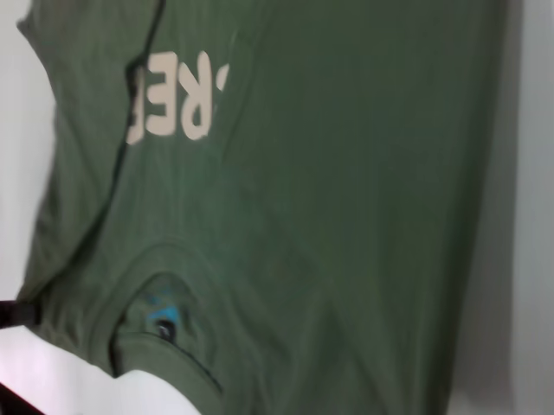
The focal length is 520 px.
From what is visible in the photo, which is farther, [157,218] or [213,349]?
[157,218]

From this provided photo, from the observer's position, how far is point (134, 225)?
1.257 feet

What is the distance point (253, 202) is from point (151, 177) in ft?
0.381

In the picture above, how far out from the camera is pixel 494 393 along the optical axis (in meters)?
0.186

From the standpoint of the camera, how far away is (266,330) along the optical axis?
275 millimetres

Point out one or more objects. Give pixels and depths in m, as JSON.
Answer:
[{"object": "shirt", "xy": [346, 172], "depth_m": 0.227}]

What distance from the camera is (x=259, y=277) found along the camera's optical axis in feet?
0.911

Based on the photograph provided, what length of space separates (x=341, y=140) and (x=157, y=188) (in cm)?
17.1

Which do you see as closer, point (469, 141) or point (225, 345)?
point (469, 141)

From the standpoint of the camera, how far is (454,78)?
7.43 inches

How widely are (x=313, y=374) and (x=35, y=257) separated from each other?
336 mm

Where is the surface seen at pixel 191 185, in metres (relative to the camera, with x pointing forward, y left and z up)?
(0.326, 0.056, 0.015)

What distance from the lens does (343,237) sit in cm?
23.0

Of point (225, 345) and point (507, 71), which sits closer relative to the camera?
point (507, 71)

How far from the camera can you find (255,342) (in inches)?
11.10

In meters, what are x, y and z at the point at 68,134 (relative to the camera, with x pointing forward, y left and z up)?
(0.457, 0.185, 0.065)

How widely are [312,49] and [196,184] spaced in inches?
4.67

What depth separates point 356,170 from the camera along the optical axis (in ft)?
0.733
